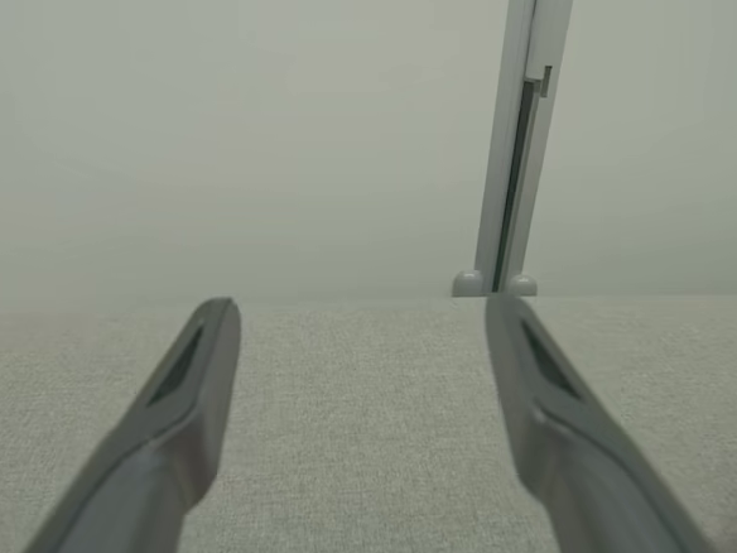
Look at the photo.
From the camera's point of view, is the surface at (38,35) or the surface at (275,501) farther away? Answer: the surface at (38,35)
Of the surface at (193,412) and the surface at (13,22), is the latter farther from the camera? Answer: yes
how far away is the surface at (18,476) from the camera in this shot Answer: 300 millimeters
